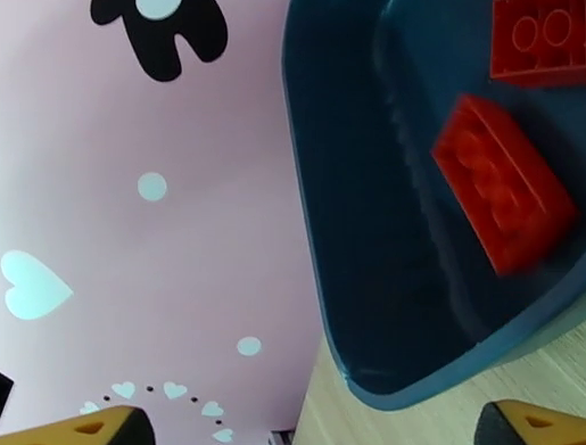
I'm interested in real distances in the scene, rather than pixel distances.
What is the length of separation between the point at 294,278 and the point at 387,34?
0.218m

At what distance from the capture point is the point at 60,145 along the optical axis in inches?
12.57

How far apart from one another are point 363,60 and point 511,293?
0.176 meters

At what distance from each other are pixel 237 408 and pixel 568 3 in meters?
0.453

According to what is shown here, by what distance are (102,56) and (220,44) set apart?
0.084m

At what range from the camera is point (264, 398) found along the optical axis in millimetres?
466

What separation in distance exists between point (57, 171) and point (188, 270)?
0.133 meters

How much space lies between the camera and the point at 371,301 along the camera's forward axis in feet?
0.653

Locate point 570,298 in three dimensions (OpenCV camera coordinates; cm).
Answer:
(5.2, 1.5, 7.9)

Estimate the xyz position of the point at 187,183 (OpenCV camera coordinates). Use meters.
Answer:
(-0.079, -0.028, 0.354)

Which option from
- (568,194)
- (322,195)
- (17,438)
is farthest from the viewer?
(322,195)

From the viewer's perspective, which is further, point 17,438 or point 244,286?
point 244,286

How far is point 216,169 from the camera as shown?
354 millimetres

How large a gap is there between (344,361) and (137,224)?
0.775ft

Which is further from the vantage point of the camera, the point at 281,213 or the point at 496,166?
the point at 281,213

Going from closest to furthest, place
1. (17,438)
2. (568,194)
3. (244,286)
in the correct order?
1. (17,438)
2. (568,194)
3. (244,286)

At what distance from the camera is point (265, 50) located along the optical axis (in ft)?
1.063

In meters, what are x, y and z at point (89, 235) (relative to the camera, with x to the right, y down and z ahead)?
(-0.161, 0.011, 0.354)

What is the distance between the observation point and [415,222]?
0.228 meters

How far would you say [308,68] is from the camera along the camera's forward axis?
275mm

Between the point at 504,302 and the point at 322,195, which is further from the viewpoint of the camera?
the point at 322,195

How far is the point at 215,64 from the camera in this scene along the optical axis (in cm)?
32.1

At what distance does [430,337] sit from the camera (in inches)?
7.50
